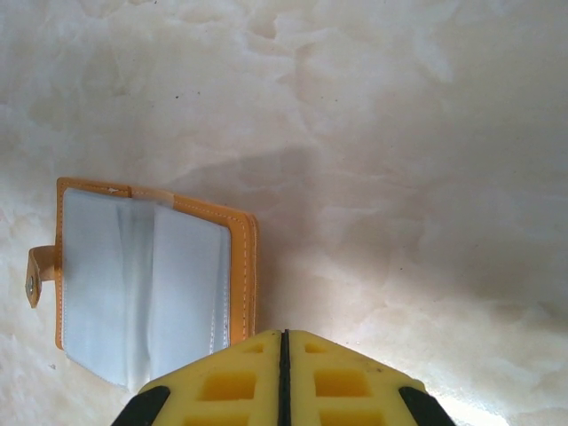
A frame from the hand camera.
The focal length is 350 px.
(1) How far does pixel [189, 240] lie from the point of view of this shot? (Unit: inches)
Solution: Around 5.5 inches.
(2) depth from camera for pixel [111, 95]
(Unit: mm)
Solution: Looks like 182 millimeters.
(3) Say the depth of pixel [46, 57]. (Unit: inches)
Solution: I'd estimate 8.0 inches.
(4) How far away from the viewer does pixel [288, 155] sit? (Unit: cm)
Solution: 14.1 centimeters from the camera.
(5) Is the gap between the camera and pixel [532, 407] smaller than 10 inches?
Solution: yes
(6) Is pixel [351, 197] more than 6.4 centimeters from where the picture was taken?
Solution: yes
